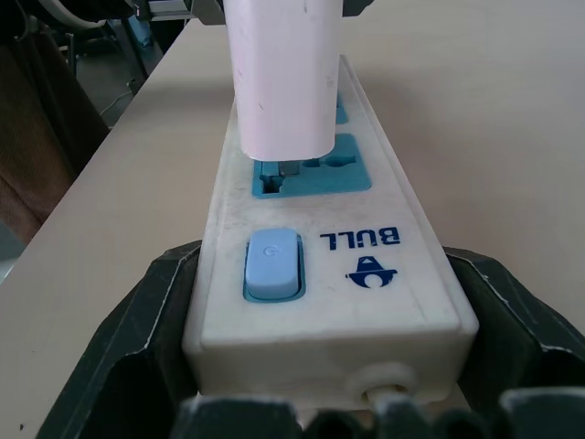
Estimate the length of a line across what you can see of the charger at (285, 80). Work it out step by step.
Actual size ≈ 2.2 cm
Edge pixels: (233, 80), (337, 80)
Apparent size = 337 − 233 = 104 px
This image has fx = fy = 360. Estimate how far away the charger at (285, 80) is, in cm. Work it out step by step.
Distance from the camera = focal length × actual size / apparent size = 360 × 2.2 / 104 = 7.6 cm
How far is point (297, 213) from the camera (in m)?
0.087
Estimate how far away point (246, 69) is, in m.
0.069
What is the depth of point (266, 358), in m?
0.066
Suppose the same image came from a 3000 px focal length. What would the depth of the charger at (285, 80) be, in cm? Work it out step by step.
Distance from the camera = focal length × actual size / apparent size = 3000 × 2.2 / 104 = 63.5 cm
